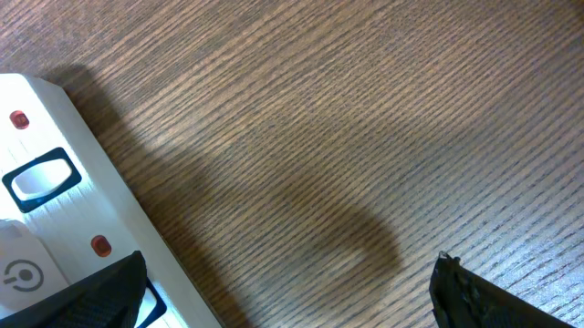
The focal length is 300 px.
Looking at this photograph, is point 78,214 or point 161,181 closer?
point 78,214

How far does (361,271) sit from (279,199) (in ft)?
0.136

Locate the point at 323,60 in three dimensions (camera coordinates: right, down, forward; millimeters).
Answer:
(14, -41, 116)

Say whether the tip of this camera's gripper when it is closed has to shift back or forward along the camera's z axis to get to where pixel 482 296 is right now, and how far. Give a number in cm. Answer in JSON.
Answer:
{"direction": "back", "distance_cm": 2.4}

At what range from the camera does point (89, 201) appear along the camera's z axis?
0.102 m

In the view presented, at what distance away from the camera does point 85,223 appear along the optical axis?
100mm

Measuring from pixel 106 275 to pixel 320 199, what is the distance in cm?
7.3

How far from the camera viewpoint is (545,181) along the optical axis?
108mm

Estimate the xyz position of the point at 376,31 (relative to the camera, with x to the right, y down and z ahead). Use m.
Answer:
(0.034, -0.052, 0.115)

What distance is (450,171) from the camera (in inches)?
4.37

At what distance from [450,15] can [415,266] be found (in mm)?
97

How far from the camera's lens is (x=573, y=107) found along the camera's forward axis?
108 millimetres

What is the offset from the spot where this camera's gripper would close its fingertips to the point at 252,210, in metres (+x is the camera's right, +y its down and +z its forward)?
(-0.014, -0.016, 0.022)

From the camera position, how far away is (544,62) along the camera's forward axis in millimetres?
109

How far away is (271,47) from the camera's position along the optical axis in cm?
11.9

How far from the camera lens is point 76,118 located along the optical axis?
0.388 feet

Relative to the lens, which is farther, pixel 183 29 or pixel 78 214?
pixel 183 29

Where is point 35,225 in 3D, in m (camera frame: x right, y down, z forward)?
(-0.085, 0.021, 0.098)

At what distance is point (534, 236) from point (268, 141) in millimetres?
105

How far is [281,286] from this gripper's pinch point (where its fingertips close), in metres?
0.024

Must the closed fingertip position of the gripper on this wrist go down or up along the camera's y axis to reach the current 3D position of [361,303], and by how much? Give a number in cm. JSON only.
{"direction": "down", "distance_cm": 1.9}

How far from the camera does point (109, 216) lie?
10.2 cm

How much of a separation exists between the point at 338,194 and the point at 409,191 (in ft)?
0.088
